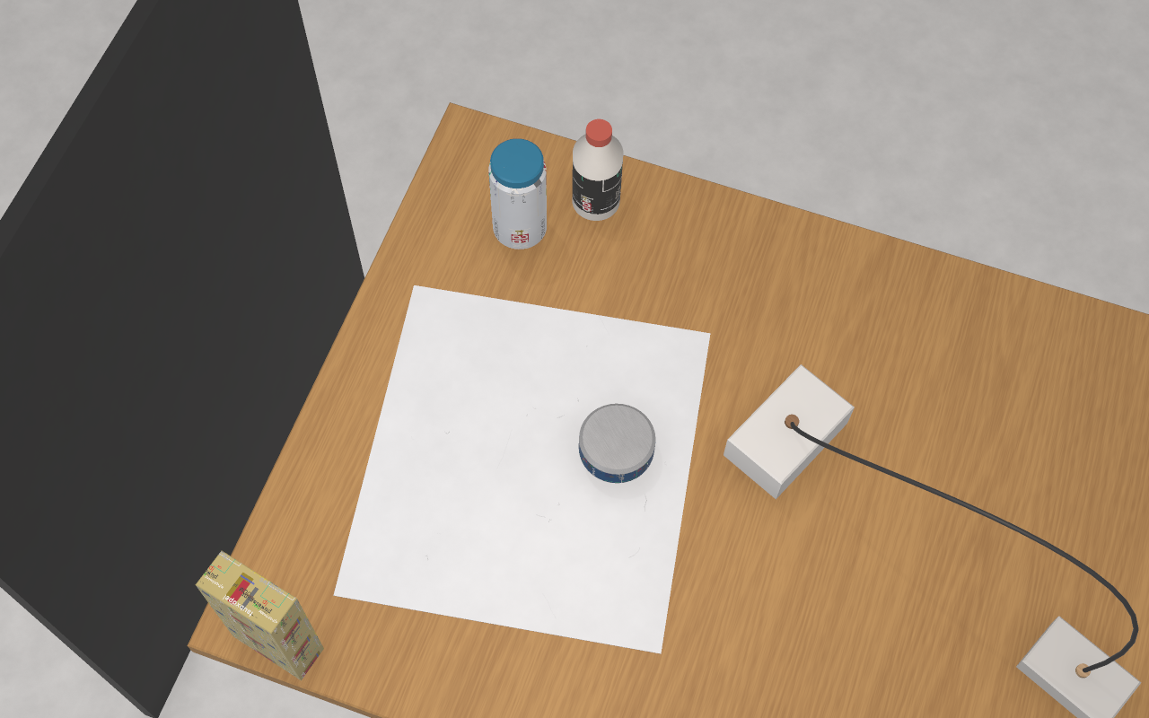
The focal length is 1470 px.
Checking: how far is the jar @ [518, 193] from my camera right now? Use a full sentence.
The jar @ [518, 193] is at a depth of 1.65 m.
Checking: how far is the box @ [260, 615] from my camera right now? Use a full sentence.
The box @ [260, 615] is at a depth of 1.38 m.
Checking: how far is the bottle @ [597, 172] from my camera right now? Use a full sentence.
The bottle @ [597, 172] is at a depth of 1.69 m.
